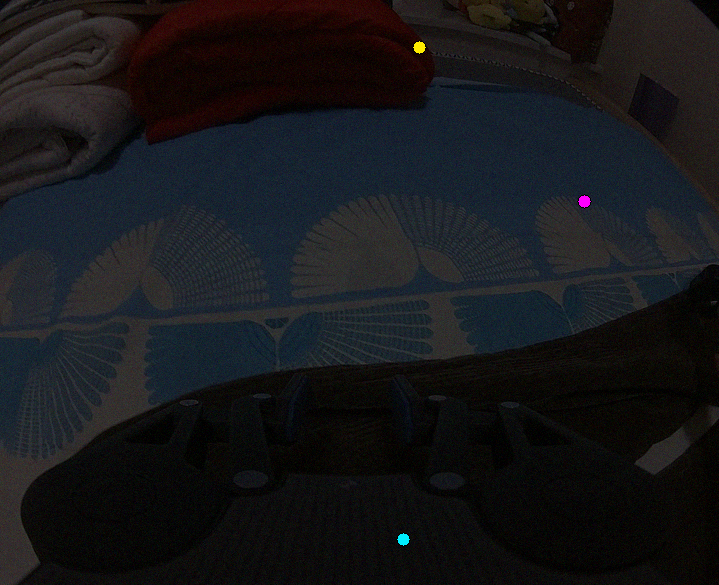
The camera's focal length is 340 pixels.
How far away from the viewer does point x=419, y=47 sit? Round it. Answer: ~45 centimeters
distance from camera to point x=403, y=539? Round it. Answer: ~4 centimeters
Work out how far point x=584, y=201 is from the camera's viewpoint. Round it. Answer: ~42 centimeters
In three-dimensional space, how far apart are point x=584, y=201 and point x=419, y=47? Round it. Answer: ~38 centimeters
